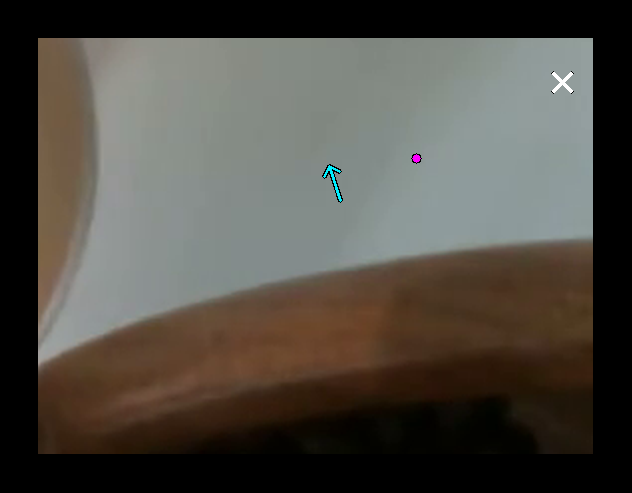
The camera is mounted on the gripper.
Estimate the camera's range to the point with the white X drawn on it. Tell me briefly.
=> It's 35.7 cm away.
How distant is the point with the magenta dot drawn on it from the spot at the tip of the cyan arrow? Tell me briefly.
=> roughly 2.6 cm
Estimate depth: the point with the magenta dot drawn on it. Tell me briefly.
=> Somewhere near 35.0 cm.
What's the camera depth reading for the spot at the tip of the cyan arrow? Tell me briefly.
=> Roughly 34.5 cm from the viewpoint.
